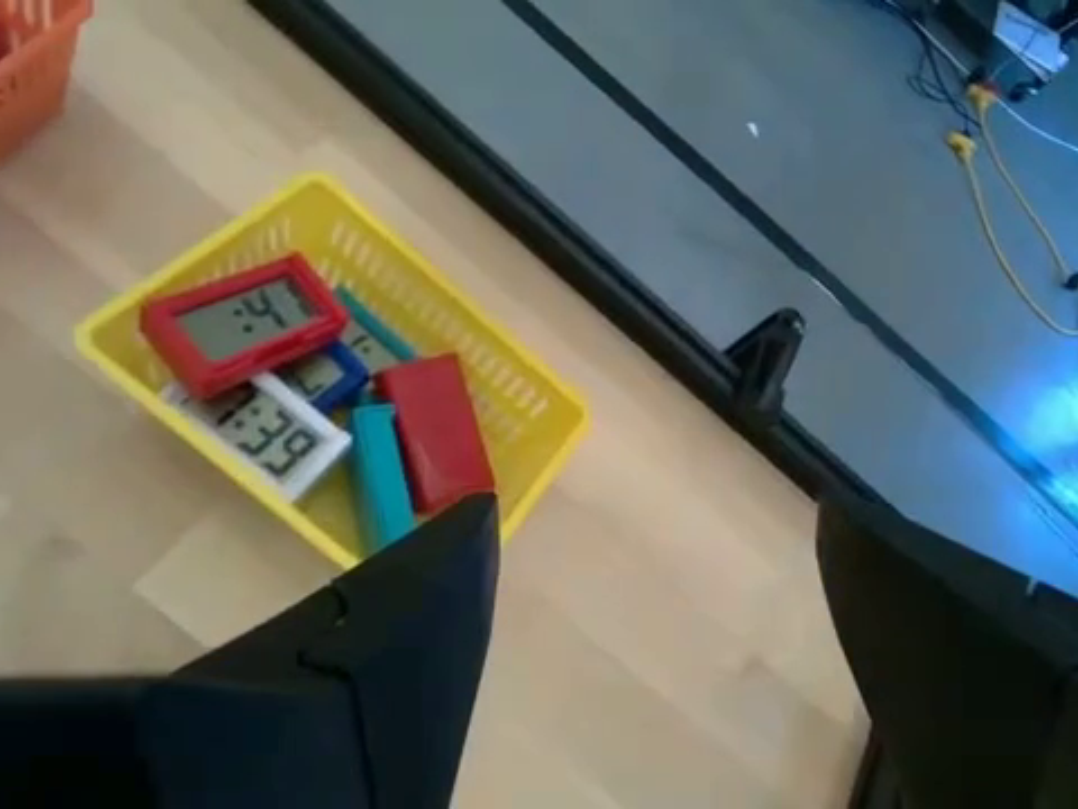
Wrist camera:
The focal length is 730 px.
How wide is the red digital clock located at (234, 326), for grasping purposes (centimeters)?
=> 3.6cm
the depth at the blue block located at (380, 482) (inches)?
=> 10.9in
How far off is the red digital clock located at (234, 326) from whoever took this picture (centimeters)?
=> 26.0cm
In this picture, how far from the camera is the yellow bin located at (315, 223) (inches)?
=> 11.9in
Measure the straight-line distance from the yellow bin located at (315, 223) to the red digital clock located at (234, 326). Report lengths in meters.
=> 0.064m
